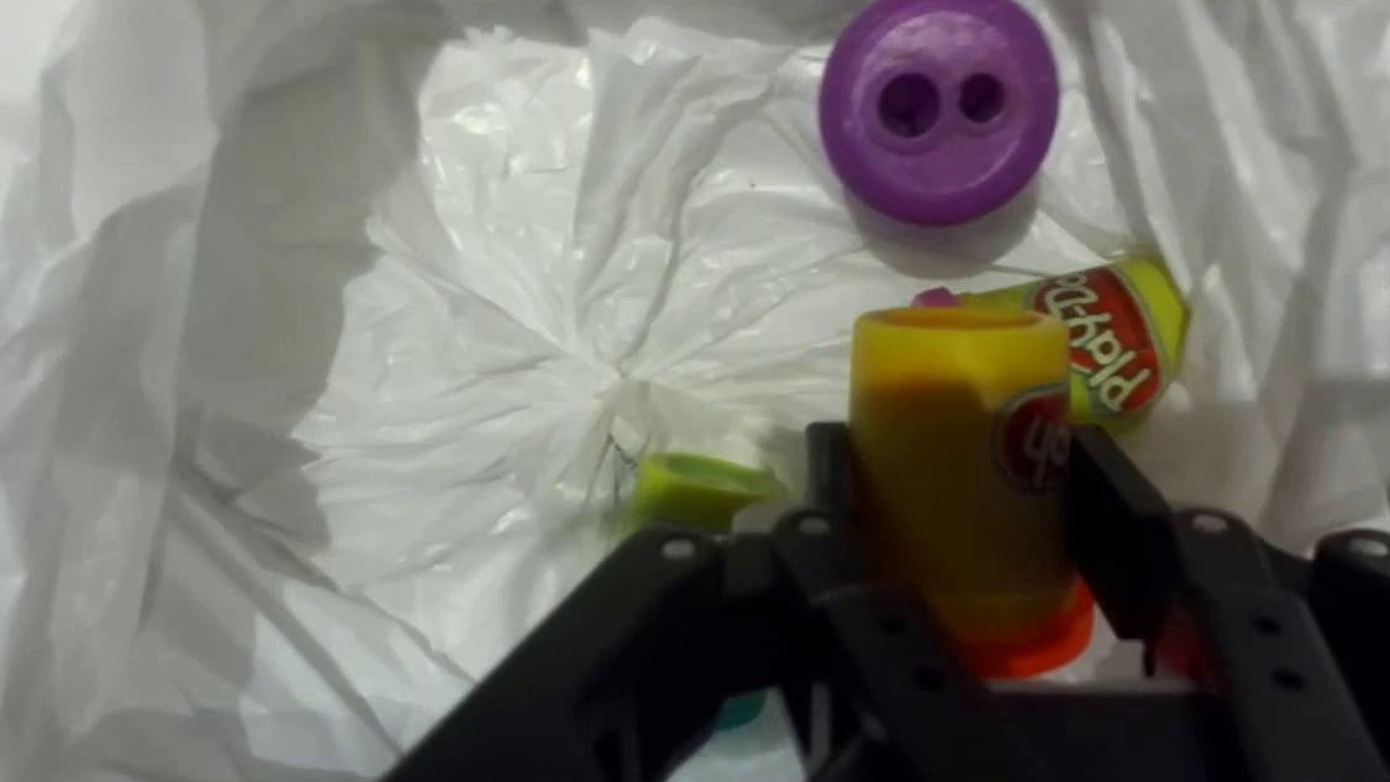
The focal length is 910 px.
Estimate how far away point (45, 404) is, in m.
0.180
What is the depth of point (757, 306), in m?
0.233
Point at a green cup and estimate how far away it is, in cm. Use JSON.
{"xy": [696, 494], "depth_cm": 20.9}
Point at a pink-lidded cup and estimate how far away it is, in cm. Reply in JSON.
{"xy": [1116, 340], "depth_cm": 18.9}
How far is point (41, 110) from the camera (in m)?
0.176
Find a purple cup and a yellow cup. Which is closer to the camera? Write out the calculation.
Purple cup: pixel (938, 162), depth ≈ 16.8 cm
Yellow cup: pixel (946, 439), depth ≈ 14.6 cm
Compare the depths: 14.6 < 16.8
Closer to the camera: yellow cup
